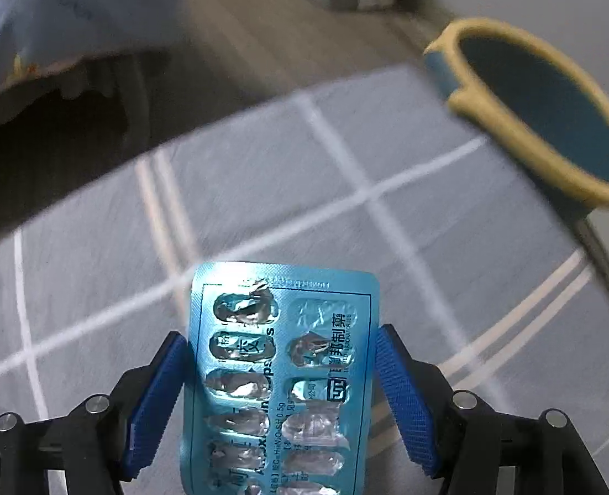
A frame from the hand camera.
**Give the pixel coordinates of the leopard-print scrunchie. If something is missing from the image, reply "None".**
None

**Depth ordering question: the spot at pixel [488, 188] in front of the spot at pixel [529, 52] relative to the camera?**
Yes

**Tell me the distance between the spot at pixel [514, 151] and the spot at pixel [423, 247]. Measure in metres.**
0.12

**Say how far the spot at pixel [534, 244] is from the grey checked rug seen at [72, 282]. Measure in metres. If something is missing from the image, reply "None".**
0.31

